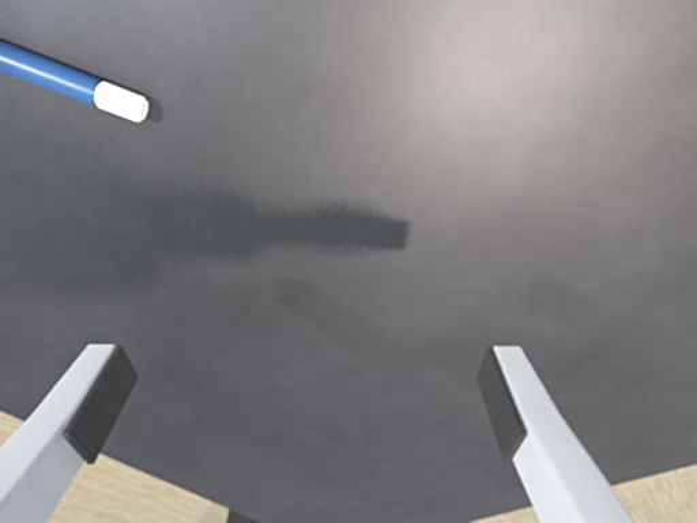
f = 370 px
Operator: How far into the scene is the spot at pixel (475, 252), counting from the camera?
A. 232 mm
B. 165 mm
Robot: B.
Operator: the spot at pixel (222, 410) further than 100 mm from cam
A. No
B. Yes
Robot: B.
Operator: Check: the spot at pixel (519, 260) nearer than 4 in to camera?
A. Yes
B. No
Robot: B.
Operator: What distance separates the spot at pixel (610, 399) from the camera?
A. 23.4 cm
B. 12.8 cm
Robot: A.
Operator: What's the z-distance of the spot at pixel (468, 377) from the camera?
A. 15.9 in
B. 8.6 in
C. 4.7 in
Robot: B.
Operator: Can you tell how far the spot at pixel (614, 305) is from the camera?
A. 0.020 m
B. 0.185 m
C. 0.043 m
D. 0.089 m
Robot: B.
